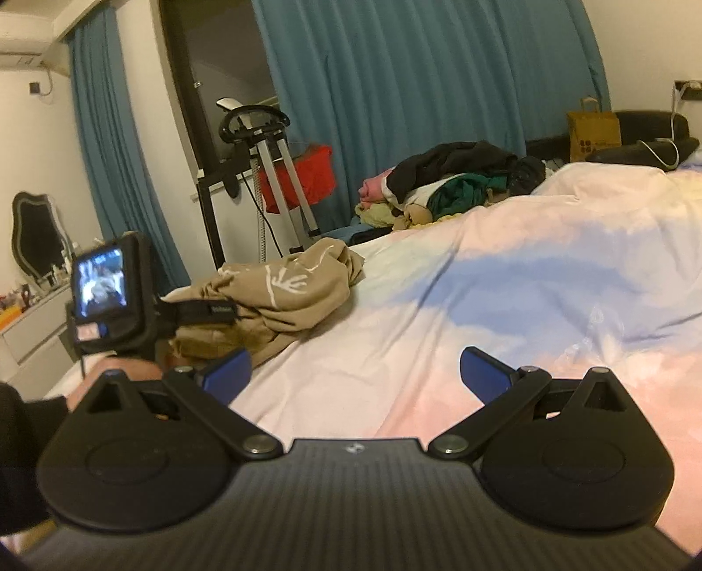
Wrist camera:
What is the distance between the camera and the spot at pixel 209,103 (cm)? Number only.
155.7
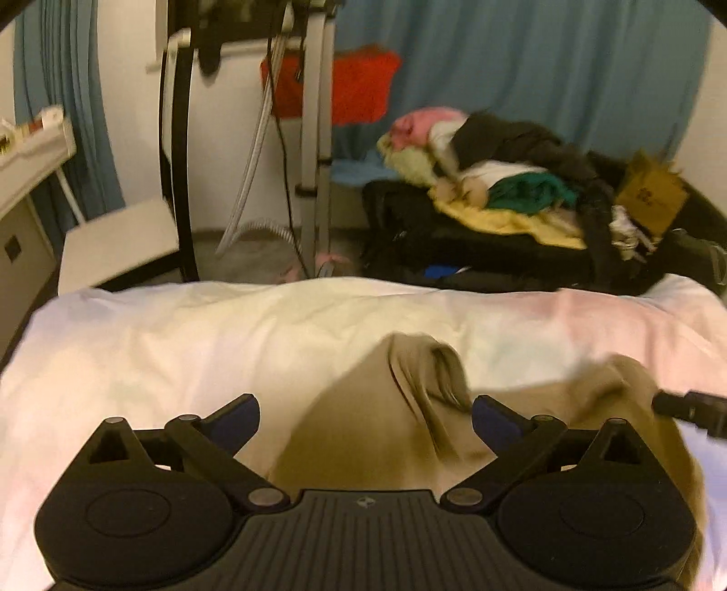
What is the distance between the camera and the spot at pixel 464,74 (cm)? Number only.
88.0
